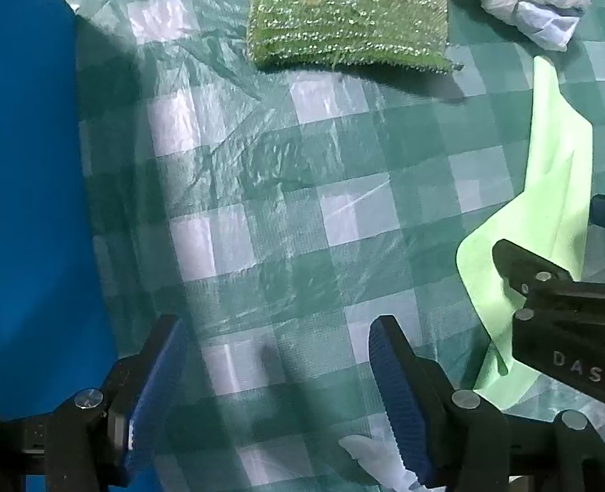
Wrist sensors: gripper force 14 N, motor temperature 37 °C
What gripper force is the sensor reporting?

The gripper force reading is 14 N.

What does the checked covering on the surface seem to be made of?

It seems to be made of thin, shiny plastic.

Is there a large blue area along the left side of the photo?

Yes, a large blue area runs along the left side.

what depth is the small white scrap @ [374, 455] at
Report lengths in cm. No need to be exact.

Maybe 18 cm.

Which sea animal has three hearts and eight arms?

The octopus has three hearts and eight arms.

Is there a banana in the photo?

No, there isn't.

